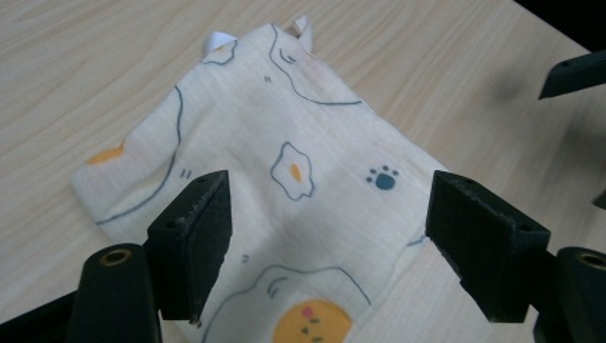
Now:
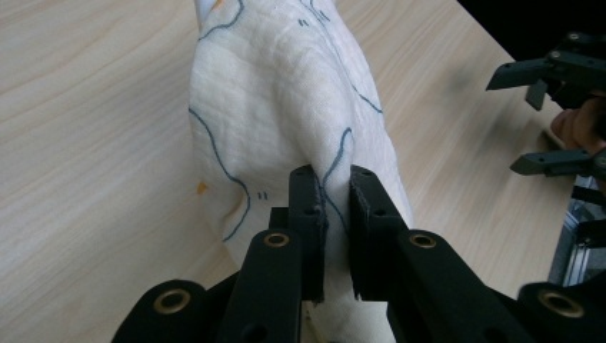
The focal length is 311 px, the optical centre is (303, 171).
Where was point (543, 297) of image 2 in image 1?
on the gripper
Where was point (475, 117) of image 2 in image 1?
[537, 129]
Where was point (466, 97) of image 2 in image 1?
[522, 105]
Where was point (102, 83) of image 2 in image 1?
[59, 130]
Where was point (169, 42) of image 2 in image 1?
[141, 75]
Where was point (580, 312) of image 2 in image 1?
on the gripper
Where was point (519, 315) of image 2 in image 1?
on the gripper
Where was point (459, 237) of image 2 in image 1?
hidden
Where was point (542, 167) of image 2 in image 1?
moved
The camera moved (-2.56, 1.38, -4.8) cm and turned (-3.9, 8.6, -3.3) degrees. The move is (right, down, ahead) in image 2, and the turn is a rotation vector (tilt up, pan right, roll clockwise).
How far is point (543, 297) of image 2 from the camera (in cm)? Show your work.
Match in image 1: it moves with the camera, so can't triangulate
Depth by eye ≈ 5.4 cm
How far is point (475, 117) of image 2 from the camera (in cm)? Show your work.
Match in image 1: (537, 129)
Lens distortion: small
Without the rotation = (537, 129) rotated by (3.9, -8.6, 3.3) degrees = (475, 123)
Shift in y = 123 - 117 = 6 px, too small to triangulate
Depth by eye ≈ 29.1 cm
